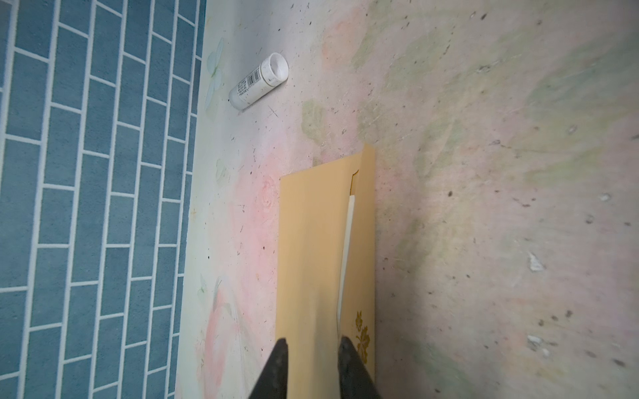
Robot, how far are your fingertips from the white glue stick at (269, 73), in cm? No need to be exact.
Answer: 24 cm
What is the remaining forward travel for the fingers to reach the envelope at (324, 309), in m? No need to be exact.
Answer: 0.07 m
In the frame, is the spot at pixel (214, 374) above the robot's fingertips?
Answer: no
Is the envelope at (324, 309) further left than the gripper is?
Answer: no
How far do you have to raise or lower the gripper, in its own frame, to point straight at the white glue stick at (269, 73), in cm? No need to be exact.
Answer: up: 11 cm
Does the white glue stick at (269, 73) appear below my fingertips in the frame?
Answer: no
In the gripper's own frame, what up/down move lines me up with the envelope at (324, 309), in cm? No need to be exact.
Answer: down: 5 cm
